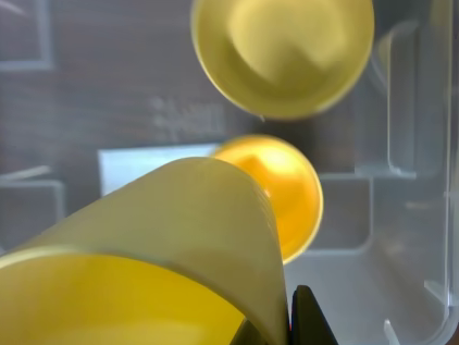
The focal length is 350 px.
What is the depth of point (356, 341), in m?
0.199
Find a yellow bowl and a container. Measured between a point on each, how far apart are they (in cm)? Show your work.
Yellow bowl: at (283, 40), depth ~ 28.1 cm
Container: at (124, 95), depth ~ 30.5 cm
Gap across the image ~ 14.3 cm
Depth gap = 30.5 - 28.1 = 2.4 cm
Straight-line distance = sqrt(gap across the image**2 + depth gap**2) = sqrt(14.3**2 + 2.4**2) = 14.5 cm
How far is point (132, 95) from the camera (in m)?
0.305
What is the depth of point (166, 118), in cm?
30.6
